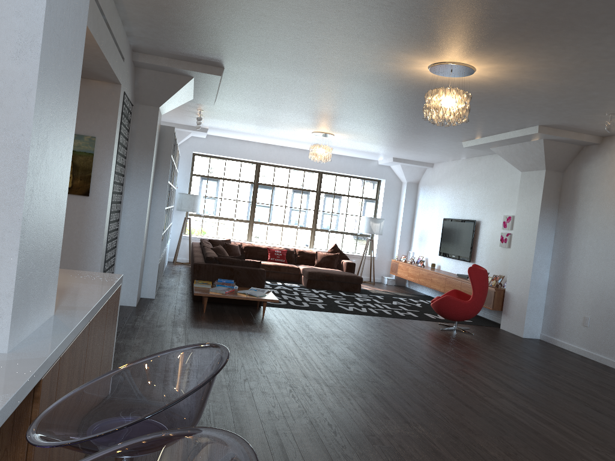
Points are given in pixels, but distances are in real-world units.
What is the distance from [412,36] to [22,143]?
11.5 ft

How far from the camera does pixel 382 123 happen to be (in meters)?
8.32

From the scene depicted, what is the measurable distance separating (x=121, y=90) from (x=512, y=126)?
16.8ft

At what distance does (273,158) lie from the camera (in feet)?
41.3

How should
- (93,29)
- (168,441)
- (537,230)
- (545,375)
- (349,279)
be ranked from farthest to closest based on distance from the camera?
(349,279) → (537,230) → (545,375) → (93,29) → (168,441)

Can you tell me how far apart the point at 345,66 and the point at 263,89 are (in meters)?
1.79

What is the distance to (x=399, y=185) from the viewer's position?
13298 millimetres

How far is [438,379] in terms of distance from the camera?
17.0ft

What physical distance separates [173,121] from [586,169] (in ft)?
24.9

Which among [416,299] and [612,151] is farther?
[416,299]

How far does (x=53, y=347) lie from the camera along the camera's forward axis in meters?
1.80

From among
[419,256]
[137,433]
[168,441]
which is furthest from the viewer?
[419,256]

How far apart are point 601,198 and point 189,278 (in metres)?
6.81

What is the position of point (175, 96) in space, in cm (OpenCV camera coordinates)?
(-167, -169, 671)

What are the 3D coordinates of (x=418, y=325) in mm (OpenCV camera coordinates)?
(1662, 1419, 7988)

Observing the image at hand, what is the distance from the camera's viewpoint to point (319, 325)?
278 inches

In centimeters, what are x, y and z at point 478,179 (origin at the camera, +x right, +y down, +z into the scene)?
(333, -100, 1035)

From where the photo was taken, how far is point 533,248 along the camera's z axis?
8.01 m

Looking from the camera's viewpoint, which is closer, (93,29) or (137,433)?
(137,433)

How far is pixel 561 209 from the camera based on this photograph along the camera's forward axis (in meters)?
7.95

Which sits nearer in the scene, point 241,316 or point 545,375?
point 545,375

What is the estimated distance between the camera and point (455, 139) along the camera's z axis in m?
8.89

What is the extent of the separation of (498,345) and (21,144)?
6784 millimetres
